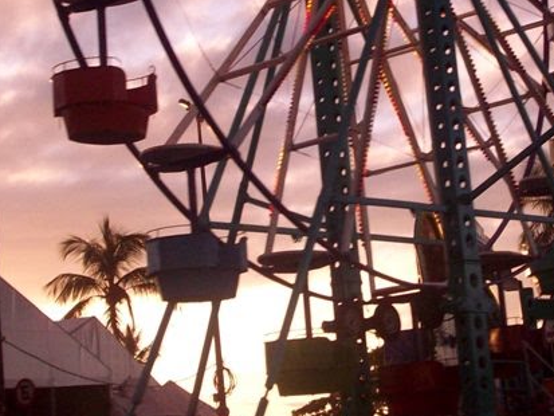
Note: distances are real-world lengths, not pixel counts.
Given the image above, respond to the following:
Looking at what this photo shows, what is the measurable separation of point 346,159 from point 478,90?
417cm

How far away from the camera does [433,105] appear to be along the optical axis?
21.0m

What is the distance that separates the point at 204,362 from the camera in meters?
21.7

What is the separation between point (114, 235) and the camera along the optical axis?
205 ft

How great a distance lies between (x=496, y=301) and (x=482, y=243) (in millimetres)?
1096

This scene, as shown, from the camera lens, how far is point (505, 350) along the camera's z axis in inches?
838

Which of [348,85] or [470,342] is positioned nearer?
[470,342]

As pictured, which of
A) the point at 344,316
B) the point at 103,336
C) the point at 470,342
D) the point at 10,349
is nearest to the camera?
the point at 470,342

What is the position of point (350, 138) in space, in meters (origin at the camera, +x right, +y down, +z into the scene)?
(1.20, -1.13, 23.81)

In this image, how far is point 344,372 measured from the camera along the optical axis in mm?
22940

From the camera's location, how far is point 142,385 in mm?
21538

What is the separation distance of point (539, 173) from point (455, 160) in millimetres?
6383

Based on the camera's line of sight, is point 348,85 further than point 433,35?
Yes

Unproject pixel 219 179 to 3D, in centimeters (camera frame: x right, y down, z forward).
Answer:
(-90, -46, 2320)

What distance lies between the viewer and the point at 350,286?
79.4 ft

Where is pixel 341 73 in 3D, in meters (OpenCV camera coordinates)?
(1.15, -2.42, 26.12)

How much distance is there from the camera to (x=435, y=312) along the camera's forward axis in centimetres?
2277

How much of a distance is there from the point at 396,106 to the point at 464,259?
283 inches

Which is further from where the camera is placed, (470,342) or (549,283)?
(549,283)

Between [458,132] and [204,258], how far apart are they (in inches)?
160

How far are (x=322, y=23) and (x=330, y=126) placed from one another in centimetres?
180

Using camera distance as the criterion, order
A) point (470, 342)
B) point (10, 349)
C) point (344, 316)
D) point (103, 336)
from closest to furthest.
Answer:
point (470, 342)
point (344, 316)
point (10, 349)
point (103, 336)

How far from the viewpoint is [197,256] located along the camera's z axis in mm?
20946
